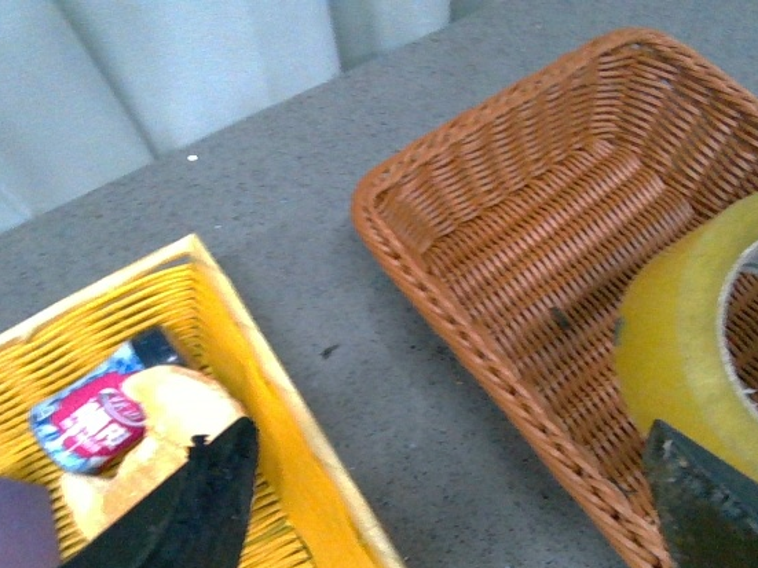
Which way in the image would the purple block at (19, 549) need to slide to cover the tape at (677, 374), left or right? right
To slide the purple block at (19, 549) away from the centre of the photo, which side of it should I push, right or left? right
Is a small leftward camera yaw a good way to centre the tape at (677, 374)? no
